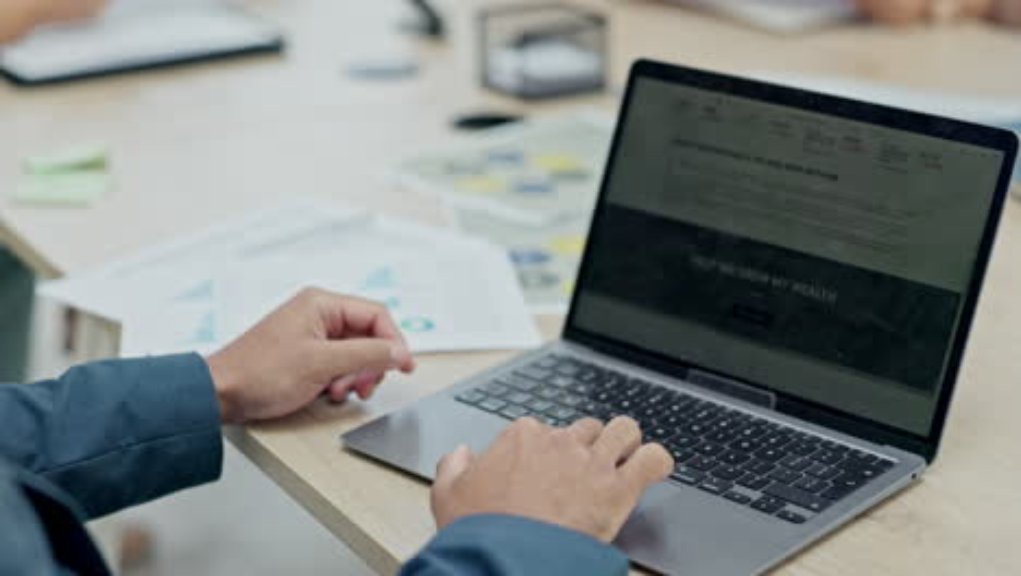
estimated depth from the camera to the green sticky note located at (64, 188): 1.7 metres
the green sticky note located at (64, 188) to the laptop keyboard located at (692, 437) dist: 0.7 metres
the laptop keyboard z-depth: 1.3 metres
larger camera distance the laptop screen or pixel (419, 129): pixel (419, 129)
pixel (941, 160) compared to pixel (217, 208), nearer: pixel (941, 160)
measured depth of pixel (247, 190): 1.7 metres
